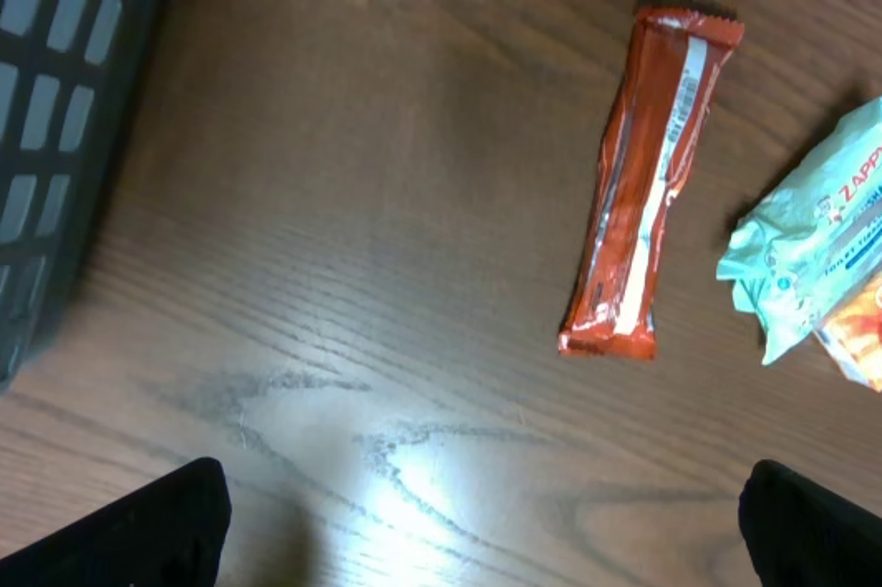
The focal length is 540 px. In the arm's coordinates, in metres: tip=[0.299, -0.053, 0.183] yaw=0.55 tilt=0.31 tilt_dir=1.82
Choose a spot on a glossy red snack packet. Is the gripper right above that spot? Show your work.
Glossy red snack packet: pixel (683, 40)
Spot straight below the gripper: (446, 305)
Error right in the picture: about 0.111 m
Error up in the picture: about 0.131 m
Picture right, in the arm's axes = (cos(yaw), sin(yaw)) = (cos(0.55), sin(0.55)) = (0.853, 0.523)
Picture up, in the arm's axes = (-sin(yaw), cos(yaw)) = (-0.523, 0.853)
Move = error right * picture right + error up * picture up = 0.111 * (0.853, 0.523) + 0.131 * (-0.523, 0.853) = (0.026, 0.170) m
Target = tip + move = (0.299, -0.053) + (0.026, 0.170) = (0.325, 0.117) m
Length of the move = sqrt(0.026^2 + 0.170^2) = 0.172 m
Lined up (within 0.02 m)? 0.172 >= 0.02, so no
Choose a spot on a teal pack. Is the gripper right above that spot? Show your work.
Teal pack: pixel (846, 208)
Spot straight below the gripper: (446, 305)
Error right in the picture: about 0.189 m
Error up in the picture: about 0.054 m
Picture right, in the arm's axes = (cos(yaw), sin(yaw)) = (cos(0.55), sin(0.55)) = (0.853, 0.523)
Picture up, in the arm's axes = (-sin(yaw), cos(yaw)) = (-0.523, 0.853)
Move = error right * picture right + error up * picture up = 0.189 * (0.853, 0.523) + 0.054 * (-0.523, 0.853) = (0.133, 0.145) m
Target = tip + move = (0.299, -0.053) + (0.133, 0.145) = (0.432, 0.092) m
Length of the move = sqrt(0.133^2 + 0.145^2) = 0.197 m
Lined up (within 0.02 m)? 0.197 >= 0.02, so no
